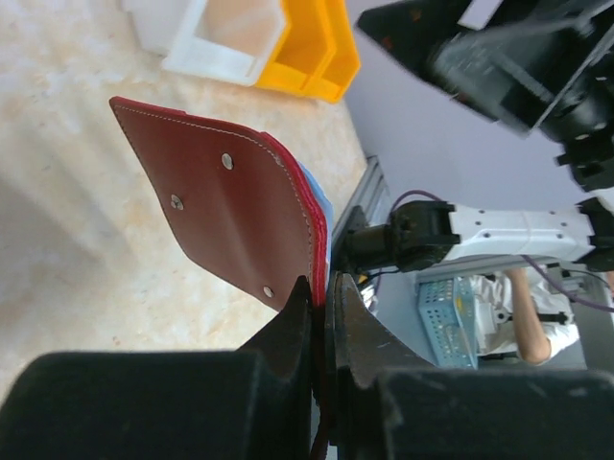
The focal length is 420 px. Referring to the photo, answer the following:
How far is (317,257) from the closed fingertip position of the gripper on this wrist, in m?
0.033

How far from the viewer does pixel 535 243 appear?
20.81 inches

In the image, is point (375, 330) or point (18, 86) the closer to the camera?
point (375, 330)

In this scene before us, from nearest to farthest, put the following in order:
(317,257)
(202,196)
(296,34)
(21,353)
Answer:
1. (317,257)
2. (202,196)
3. (21,353)
4. (296,34)

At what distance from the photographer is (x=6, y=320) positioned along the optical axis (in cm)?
20.9

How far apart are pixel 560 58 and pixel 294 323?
23.2cm

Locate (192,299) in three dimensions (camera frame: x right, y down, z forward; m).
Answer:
(-0.088, 0.054, 0.323)

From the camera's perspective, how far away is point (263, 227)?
6.26 inches

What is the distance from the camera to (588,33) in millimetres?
220

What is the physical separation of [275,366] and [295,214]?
70mm

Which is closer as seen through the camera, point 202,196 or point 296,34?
point 202,196

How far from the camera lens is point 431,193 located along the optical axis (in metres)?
0.873

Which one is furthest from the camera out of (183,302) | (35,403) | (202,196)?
(183,302)

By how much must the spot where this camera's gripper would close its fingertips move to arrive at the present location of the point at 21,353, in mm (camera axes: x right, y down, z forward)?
(-150, 42, 63)

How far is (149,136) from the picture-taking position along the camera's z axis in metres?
0.183

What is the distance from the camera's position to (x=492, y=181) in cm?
81.6

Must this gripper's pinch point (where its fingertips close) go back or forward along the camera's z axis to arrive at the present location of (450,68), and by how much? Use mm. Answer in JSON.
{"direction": "forward", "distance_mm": 65}

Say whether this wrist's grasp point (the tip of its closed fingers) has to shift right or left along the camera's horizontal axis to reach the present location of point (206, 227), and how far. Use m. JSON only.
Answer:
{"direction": "left", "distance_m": 0.054}

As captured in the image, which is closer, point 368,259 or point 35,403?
point 35,403

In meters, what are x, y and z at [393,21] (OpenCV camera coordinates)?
(0.060, -0.145, 0.284)

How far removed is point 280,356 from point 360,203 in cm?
64.3

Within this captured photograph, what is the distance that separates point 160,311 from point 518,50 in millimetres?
278

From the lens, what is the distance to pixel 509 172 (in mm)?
798

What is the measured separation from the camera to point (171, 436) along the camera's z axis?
31mm

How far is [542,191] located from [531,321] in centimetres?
73.4

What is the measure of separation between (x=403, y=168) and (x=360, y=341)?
815mm

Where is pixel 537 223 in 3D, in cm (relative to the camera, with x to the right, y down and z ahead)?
(30.4, -0.8, 52.9)
